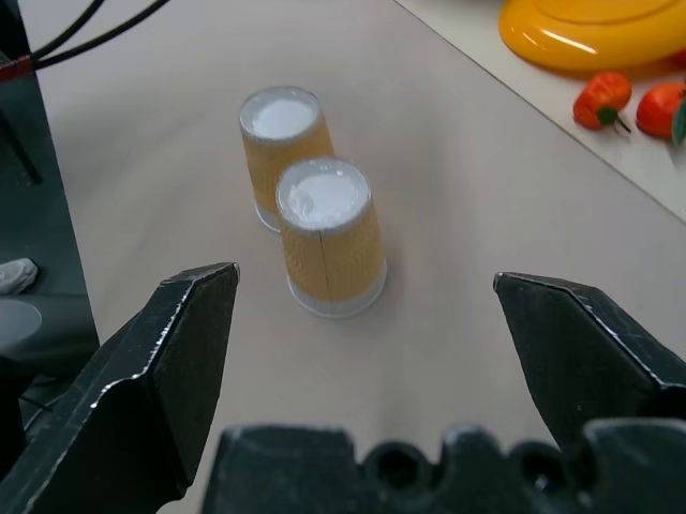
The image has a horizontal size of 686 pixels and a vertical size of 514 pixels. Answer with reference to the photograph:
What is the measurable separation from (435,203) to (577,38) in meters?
0.211

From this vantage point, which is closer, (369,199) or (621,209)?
(369,199)

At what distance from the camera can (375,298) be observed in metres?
0.280

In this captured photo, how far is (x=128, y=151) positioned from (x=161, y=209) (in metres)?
0.084

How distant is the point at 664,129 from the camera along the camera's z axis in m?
0.330

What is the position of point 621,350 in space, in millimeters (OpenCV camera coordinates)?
(42, 14, 62)

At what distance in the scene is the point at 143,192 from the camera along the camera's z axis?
348 millimetres

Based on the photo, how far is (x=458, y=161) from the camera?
0.346 metres

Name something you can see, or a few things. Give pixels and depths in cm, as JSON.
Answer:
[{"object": "yellow dish", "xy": [594, 33], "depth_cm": 36.4}]

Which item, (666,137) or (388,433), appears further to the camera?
(666,137)

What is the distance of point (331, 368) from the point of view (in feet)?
0.843

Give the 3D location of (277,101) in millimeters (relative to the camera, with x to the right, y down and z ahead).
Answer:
(-39, -100, 275)

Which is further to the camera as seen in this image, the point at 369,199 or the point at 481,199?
the point at 481,199

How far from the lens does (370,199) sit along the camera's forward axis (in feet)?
0.749

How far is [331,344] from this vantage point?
266 millimetres

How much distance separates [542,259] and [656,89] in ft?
0.600

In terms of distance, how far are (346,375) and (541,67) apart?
34.8 cm

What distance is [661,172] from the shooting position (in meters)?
0.319
